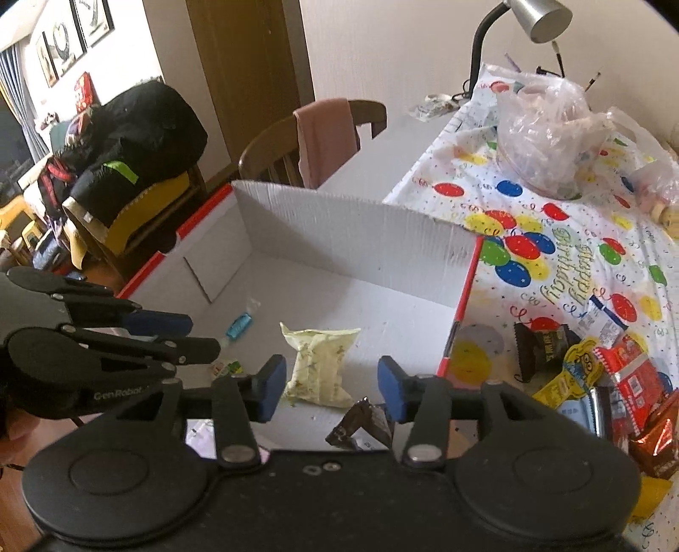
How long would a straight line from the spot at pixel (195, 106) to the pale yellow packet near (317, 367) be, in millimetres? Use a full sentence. The distance from the spot at pixel (195, 106) to the pale yellow packet near (317, 367) is 1935 mm.
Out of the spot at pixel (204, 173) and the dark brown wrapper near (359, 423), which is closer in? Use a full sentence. Between the spot at pixel (204, 173) and the dark brown wrapper near (359, 423), the one that comes first in depth is the dark brown wrapper near (359, 423).
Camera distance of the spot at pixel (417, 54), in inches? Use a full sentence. From the lens, the spot at pixel (417, 54) is about 29.1 in away.
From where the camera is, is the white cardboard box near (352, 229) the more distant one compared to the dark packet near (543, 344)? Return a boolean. True
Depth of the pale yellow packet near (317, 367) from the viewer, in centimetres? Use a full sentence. The distance from the camera to the pale yellow packet near (317, 367) is 23.9 cm.
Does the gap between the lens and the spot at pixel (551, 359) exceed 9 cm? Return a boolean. True
